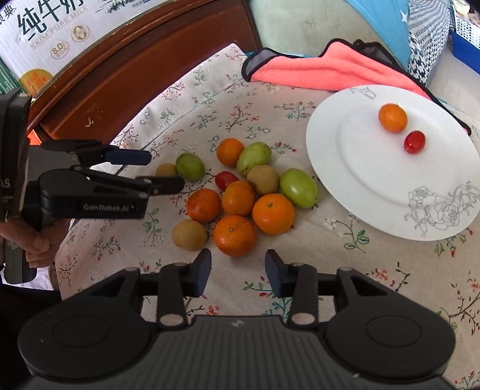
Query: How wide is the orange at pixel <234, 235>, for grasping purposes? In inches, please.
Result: I'd say 1.3 inches.
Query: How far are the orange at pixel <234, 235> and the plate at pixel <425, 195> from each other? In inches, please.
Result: The distance is about 6.7 inches.
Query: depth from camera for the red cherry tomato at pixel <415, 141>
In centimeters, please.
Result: 15.7 centimeters from the camera.
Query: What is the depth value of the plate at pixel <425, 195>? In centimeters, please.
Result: The plate at pixel <425, 195> sits about 14.4 centimeters away.
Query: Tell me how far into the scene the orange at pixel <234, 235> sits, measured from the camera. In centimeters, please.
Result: Its depth is about 16.3 centimeters.
